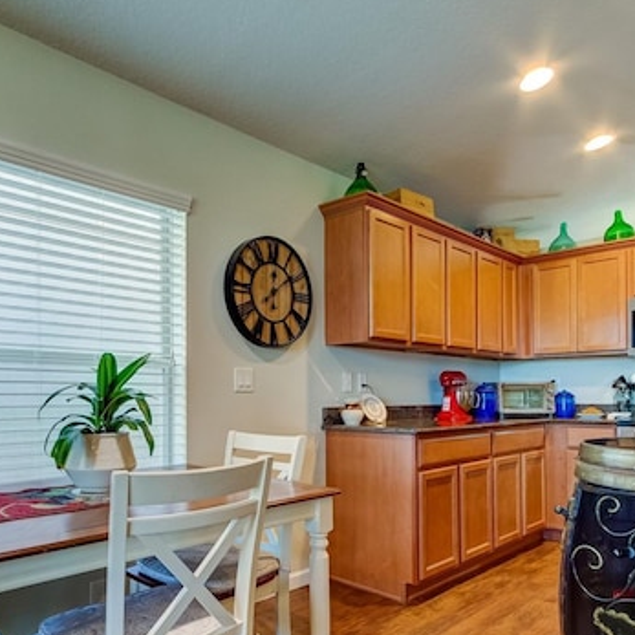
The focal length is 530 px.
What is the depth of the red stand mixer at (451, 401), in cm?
367.2
